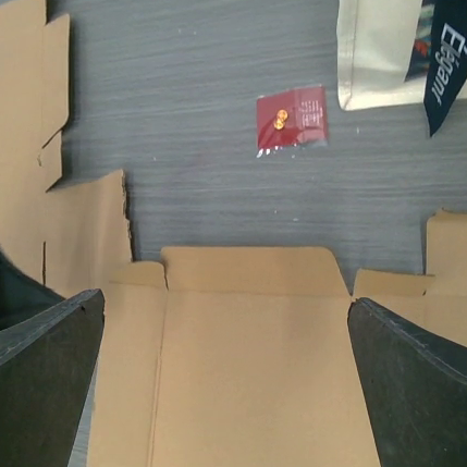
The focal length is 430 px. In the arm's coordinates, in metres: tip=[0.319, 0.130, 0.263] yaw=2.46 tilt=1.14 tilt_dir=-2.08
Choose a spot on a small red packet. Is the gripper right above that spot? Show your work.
Small red packet: at (292, 117)
Spot straight below the gripper: (326, 335)
Error right in the image ≈ -0.023 m
Error up in the image ≈ 0.213 m
Image right, in the arm's axes = (cos(yaw), sin(yaw)) = (cos(2.46), sin(2.46)) = (-0.777, 0.630)
Image up, in the arm's axes = (-sin(yaw), cos(yaw)) = (-0.630, -0.777)
Move = error right · image right + error up · image up = -0.023 · (-0.777, 0.630) + 0.213 · (-0.630, -0.777) = (-0.116, -0.180) m
New position = tip + move = (0.319, 0.130) + (-0.116, -0.180) = (0.203, -0.050) m
Distance to move = √((-0.116)² + (-0.180)²) = 0.214 m
Lined up (within 0.02 m)? 0.214 ≥ 0.02, so no
